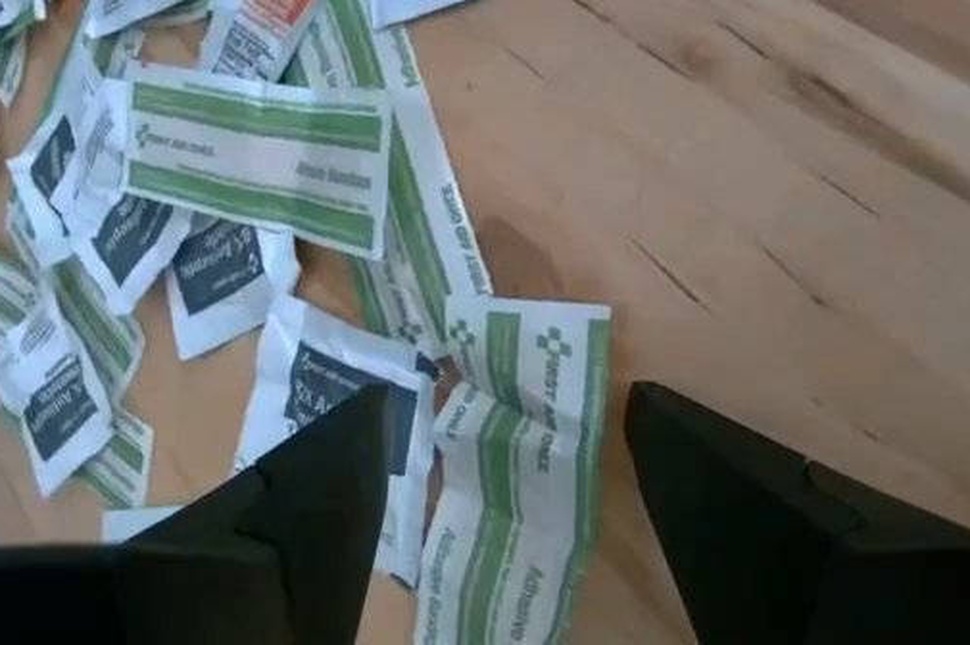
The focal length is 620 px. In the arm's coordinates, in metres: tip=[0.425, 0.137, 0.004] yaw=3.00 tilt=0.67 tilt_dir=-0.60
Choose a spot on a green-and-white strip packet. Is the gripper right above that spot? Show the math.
Green-and-white strip packet: at (519, 421)
Where the gripper would land: (544, 392)
Gap right in the image ≈ -0.005 m
Gap up in the image ≈ -0.006 m
Image right, in the arm's axes = (cos(yaw), sin(yaw)) = (cos(3.00), sin(3.00)) = (-0.990, 0.141)
Image up, in the arm's axes = (-sin(yaw), cos(yaw)) = (-0.141, -0.990)
Move = gap right × image right + gap up × image up = -0.005 × (-0.990, 0.141) + (-0.006) × (-0.141, -0.990) = (0.006, 0.005) m
Target = tip + move = (0.425, 0.137) + (0.006, 0.005) = (0.431, 0.142) m
Length of the move = √(0.006² + 0.005²) = 0.008 m
Lined up (within 0.02 m)? 0.008 < 0.02, so yes
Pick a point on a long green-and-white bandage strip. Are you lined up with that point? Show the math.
Long green-and-white bandage strip: at (348, 56)
Where the gripper would land: (544, 392)
Gap right in the image ≈ -0.049 m
Gap up in the image ≈ 0.070 m
Image right, in the arm's axes = (cos(yaw), sin(yaw)) = (cos(3.00), sin(3.00)) = (-0.990, 0.141)
Image up, in the arm's axes = (-sin(yaw), cos(yaw)) = (-0.141, -0.990)
Move = gap right × image right + gap up × image up = -0.049 × (-0.990, 0.141) + 0.070 × (-0.141, -0.990) = (0.039, -0.076) m
Target = tip + move = (0.425, 0.137) + (0.039, -0.076) = (0.464, 0.061) m
Length of the move = √(0.039² + (-0.076)²) = 0.085 m
Lined up (within 0.02 m)? 0.085 ≥ 0.02, so no
